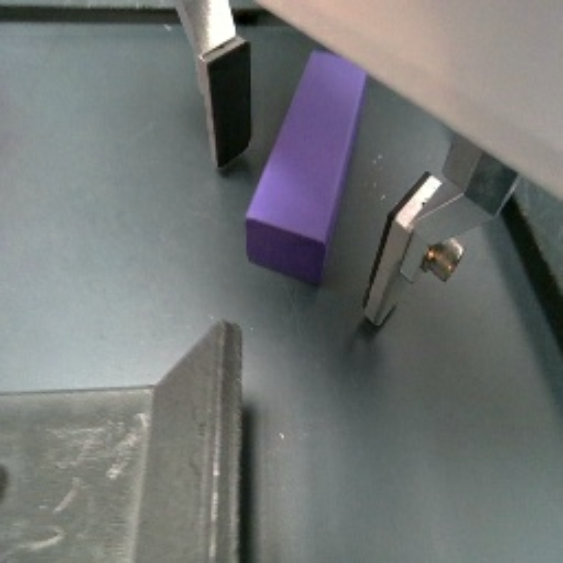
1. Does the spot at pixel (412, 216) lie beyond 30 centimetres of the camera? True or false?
false
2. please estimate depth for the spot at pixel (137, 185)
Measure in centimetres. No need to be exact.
I'd estimate 17 centimetres.
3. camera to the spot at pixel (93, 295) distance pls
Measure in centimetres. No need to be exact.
14 centimetres.
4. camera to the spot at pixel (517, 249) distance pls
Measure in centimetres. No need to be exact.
The depth is 15 centimetres.
